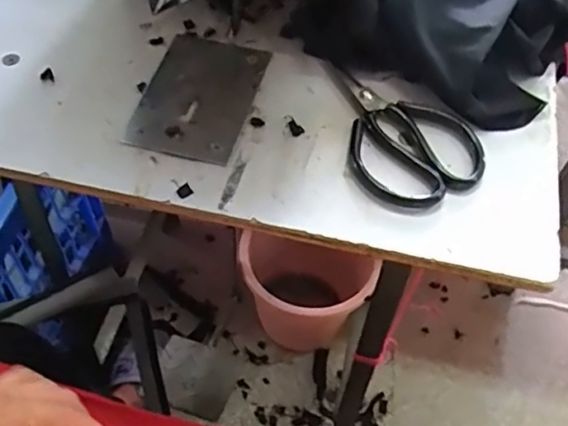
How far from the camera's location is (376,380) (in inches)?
42.17

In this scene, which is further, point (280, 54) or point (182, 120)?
point (280, 54)

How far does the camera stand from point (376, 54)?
53.6cm

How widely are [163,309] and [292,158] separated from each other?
28.70 inches

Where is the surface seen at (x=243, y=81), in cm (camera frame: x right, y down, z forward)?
(-3.6, -11.6, 53.3)

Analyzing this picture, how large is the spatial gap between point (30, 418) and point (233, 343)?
75.4 cm

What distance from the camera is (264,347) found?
1.090 meters

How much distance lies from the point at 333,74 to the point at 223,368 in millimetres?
506

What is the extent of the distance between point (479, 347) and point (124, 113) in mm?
884

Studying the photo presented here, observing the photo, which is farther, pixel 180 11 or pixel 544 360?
pixel 544 360

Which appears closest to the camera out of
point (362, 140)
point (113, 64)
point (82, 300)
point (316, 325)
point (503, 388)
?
point (362, 140)

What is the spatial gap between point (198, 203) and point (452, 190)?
0.199m

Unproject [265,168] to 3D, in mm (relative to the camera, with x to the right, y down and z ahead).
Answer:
(-15, -35, 475)

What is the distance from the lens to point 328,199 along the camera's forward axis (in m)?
0.456

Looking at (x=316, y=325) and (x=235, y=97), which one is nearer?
(x=235, y=97)

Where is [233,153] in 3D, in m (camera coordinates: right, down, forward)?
(-0.041, -0.048, 0.481)

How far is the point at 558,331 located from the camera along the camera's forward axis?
3.748 feet

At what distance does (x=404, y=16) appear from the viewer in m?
0.510

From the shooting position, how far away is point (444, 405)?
1064 mm

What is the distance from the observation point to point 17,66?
54.2 centimetres

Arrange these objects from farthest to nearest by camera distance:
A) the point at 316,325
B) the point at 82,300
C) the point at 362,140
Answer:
the point at 316,325 > the point at 82,300 > the point at 362,140

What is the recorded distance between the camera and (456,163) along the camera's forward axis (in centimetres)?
48.6

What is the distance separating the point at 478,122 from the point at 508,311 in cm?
77.1
